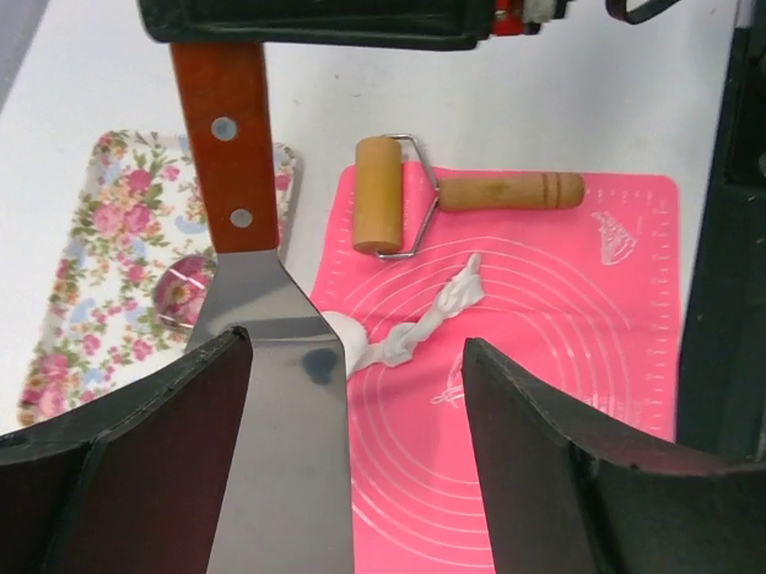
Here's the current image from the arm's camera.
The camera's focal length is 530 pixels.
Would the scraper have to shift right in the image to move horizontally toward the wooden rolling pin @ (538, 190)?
yes
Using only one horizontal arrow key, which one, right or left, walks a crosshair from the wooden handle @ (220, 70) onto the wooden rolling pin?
right
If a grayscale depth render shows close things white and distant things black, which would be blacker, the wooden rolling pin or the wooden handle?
the wooden rolling pin
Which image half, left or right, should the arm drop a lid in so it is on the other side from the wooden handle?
right
